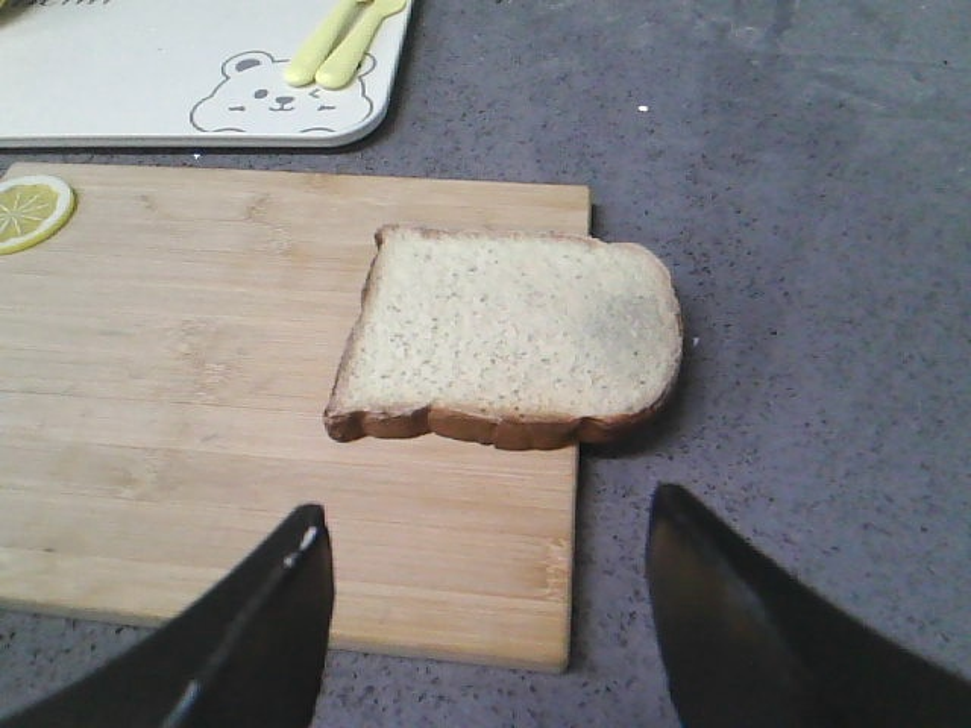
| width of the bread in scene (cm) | 14 |
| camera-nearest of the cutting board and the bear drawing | cutting board |
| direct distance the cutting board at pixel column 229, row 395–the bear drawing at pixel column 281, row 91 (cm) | 25 |
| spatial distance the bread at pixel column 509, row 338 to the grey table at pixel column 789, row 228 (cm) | 18 |
